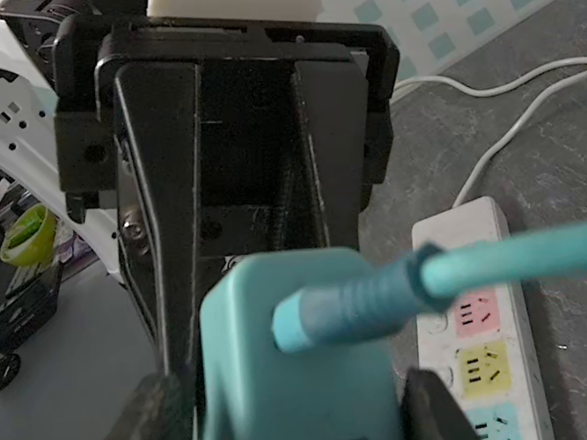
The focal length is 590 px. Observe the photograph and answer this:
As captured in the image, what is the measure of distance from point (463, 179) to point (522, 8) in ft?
1.024

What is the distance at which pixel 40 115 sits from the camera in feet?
1.566

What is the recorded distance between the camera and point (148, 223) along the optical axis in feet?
0.431

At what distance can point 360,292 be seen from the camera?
0.075 m

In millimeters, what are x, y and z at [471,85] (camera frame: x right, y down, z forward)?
(206, -148, 671)

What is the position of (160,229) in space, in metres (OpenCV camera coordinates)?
(-0.028, 0.001, 0.126)

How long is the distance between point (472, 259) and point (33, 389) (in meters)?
0.879

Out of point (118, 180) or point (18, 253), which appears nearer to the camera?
point (118, 180)

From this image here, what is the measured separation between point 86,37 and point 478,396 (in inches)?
14.02

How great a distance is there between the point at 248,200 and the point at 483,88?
53.8 centimetres

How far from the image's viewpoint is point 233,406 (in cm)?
9.4

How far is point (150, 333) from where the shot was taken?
0.478 feet

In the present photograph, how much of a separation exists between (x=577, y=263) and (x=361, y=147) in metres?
0.095

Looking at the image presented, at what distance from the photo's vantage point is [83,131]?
0.166 meters

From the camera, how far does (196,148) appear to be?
5.31 inches

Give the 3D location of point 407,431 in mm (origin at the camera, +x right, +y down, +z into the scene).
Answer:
(17, 28, 97)

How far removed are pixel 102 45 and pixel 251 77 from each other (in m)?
0.041

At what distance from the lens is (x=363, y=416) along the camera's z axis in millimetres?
94

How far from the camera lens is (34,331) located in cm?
94.1
